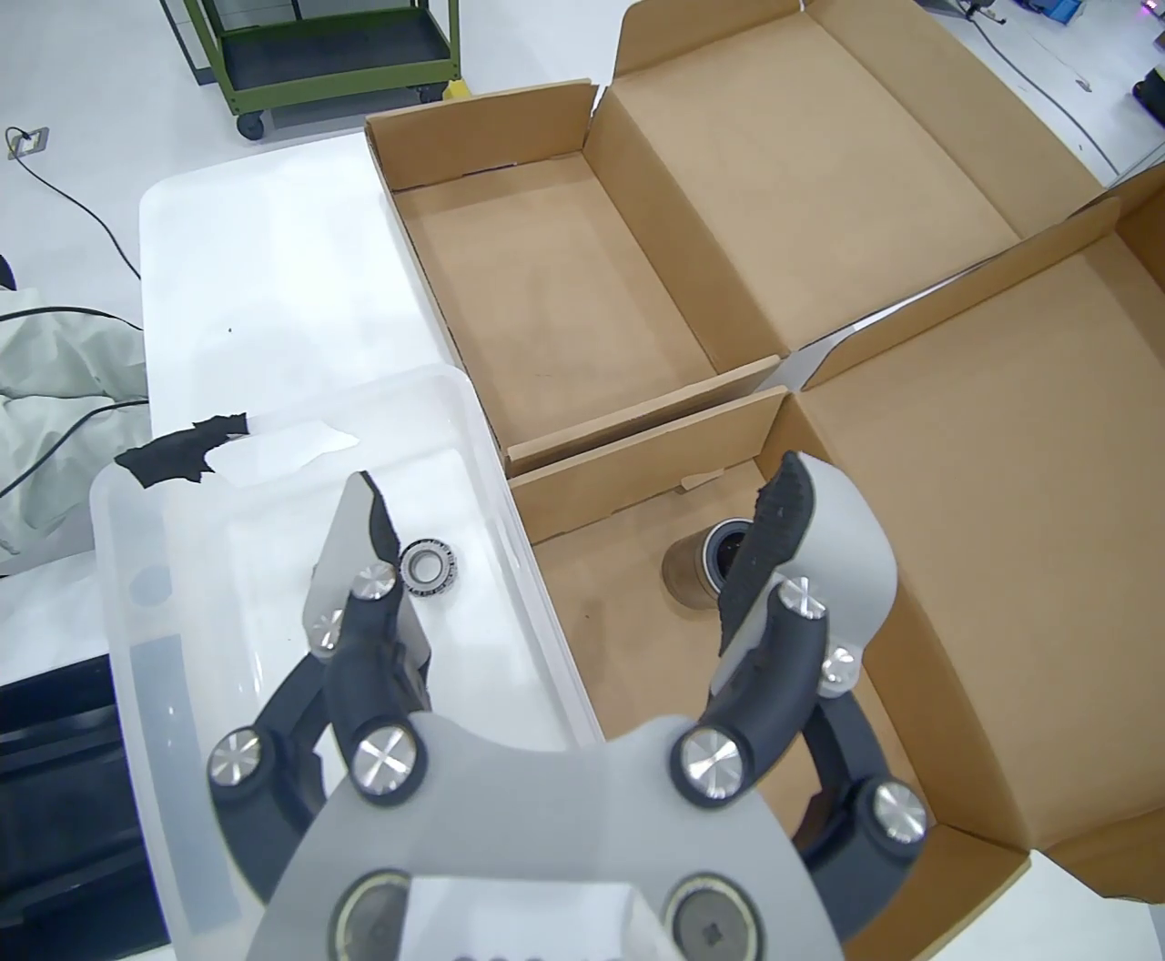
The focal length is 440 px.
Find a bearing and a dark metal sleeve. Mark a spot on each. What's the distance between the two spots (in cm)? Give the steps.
Bearing: at (430, 564), depth ≈ 29.4 cm
Dark metal sleeve: at (695, 569), depth ≈ 25.6 cm
Gap in the image plane ≈ 16.8 cm
Depth gap = 29.4 - 25.6 = 3.8 cm
Total distance = sqrt(gap in the image plane^2 + depth gap^2) = sqrt(16.8^2 + 3.8^2) = 17.2 cm
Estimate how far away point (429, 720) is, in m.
0.063
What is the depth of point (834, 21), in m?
0.351
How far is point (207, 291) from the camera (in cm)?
34.8
